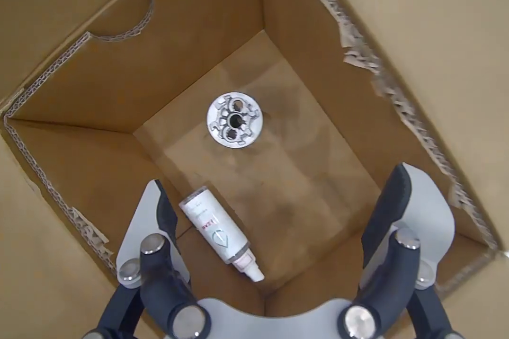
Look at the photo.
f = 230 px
At full length, the white tube measures close to 0.138 m.
The picture puts the box at a depth of 0.147 m.
In the real scene, the box at pixel x=383, y=38 and the white tube at pixel x=202, y=208 are separated by 0.250 m, point to point.
